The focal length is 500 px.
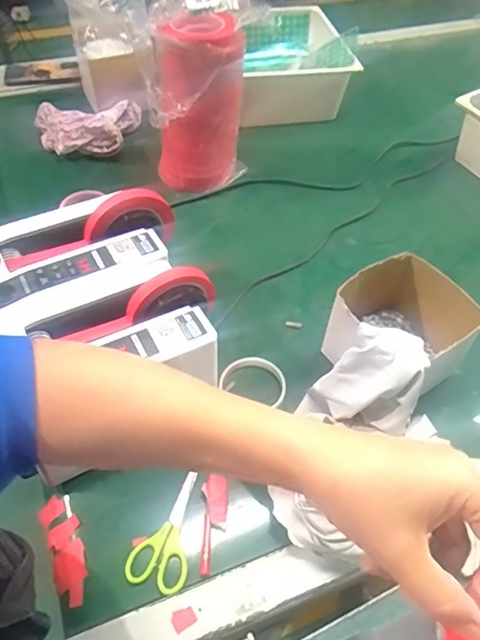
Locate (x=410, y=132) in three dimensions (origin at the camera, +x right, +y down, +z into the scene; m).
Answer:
(0.349, -0.384, 1.022)

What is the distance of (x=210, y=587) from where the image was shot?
49.4 centimetres

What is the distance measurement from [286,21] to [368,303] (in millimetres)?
782

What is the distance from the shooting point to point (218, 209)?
0.858 m

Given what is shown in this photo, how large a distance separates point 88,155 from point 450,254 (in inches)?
26.23

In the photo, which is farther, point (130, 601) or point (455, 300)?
point (455, 300)

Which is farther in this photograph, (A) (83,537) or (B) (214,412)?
(A) (83,537)

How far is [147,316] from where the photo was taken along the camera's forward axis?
529 mm

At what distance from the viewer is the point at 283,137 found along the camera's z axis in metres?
0.993

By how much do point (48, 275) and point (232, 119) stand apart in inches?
16.70

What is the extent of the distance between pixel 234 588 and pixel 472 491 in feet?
1.187

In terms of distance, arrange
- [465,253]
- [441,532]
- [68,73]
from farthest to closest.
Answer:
[68,73] → [465,253] → [441,532]

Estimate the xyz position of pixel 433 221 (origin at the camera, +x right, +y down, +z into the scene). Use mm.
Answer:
(334, -171, 860)

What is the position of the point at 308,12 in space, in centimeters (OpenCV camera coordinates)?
(15.0, -67.7, 110.6)

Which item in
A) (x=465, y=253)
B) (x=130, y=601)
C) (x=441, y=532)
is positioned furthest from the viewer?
(x=465, y=253)

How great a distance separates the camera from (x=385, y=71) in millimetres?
1169

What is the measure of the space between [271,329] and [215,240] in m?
0.187

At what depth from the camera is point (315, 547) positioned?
1.605 feet

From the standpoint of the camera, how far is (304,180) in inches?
36.11

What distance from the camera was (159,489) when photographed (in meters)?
0.553

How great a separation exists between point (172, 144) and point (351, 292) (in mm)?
375

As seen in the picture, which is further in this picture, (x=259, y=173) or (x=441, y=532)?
(x=259, y=173)

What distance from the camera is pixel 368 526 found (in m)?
0.210
